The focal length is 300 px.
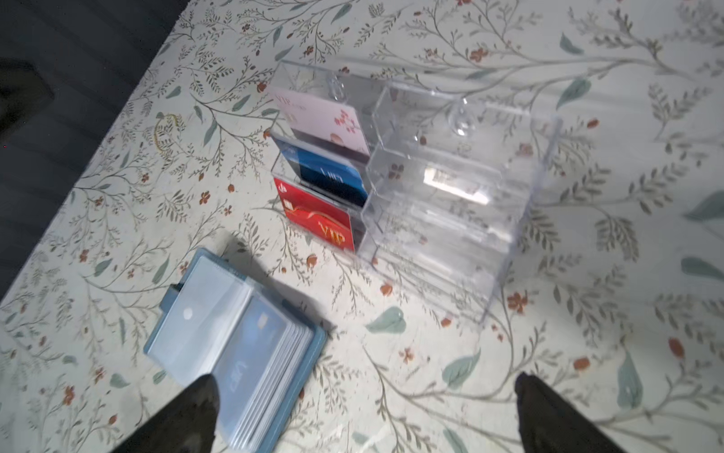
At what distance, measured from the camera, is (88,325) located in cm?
37.4

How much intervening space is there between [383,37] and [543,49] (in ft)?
0.546

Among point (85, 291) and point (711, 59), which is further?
point (85, 291)

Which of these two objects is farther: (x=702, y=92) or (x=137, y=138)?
(x=137, y=138)

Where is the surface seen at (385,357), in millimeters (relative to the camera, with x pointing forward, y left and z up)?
(234, -18, -93)

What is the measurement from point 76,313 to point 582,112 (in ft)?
1.915

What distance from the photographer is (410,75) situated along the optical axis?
1.008 ft

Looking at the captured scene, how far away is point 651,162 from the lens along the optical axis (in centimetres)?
20.5

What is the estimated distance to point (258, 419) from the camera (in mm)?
236

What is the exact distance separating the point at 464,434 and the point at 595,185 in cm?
18.7

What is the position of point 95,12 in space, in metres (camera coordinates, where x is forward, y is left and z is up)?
(0.488, 0.428, 0.323)

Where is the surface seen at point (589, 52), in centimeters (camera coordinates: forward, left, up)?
(24.5, -19.0, 13.7)

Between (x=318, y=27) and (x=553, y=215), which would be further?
(x=318, y=27)

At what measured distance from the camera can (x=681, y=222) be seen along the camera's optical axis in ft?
0.623

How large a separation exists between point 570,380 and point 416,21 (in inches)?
13.35

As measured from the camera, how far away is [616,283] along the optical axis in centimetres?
19.3

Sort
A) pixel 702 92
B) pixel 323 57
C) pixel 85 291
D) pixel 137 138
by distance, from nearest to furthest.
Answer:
pixel 702 92, pixel 323 57, pixel 85 291, pixel 137 138

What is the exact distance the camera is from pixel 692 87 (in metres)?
0.209

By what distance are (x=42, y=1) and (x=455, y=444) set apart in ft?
2.375

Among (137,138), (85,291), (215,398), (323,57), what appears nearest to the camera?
(215,398)

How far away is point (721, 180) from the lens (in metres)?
0.188

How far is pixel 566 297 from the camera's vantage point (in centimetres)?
20.2

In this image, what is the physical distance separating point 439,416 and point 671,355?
0.467 feet
